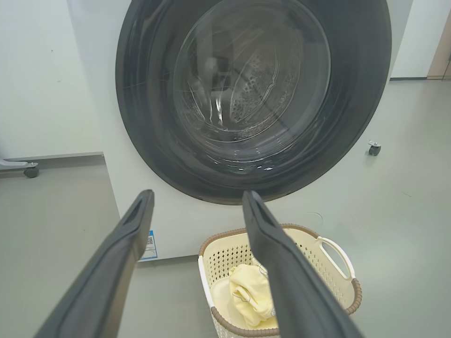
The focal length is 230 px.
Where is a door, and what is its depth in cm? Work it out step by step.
Pixel: (141, 117)
Opposite edges: (118, 102), (378, 102)
Size in the image = 378 − 118 = 260 px
Actual size ≈ 46.5 cm
Distance from the camera = focal length × actual size / size in the image = 230 × 46.5 / 260 = 41.1 cm
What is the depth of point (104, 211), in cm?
83.7
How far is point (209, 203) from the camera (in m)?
0.535
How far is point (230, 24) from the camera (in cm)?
38.8
